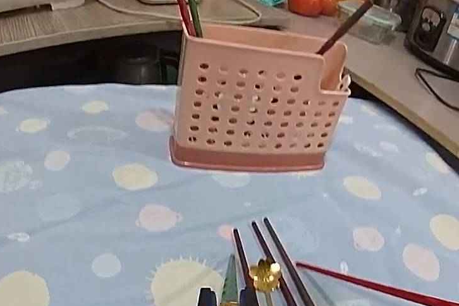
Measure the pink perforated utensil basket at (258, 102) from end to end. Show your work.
True span ~ 15.8 cm
Opposite edges: (253, 170), (269, 30)
Span in the image = sqrt((269 - 253)**2 + (170 - 30)**2) = 141 px
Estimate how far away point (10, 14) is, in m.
0.574
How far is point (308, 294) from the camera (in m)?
0.315
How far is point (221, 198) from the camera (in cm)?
39.1
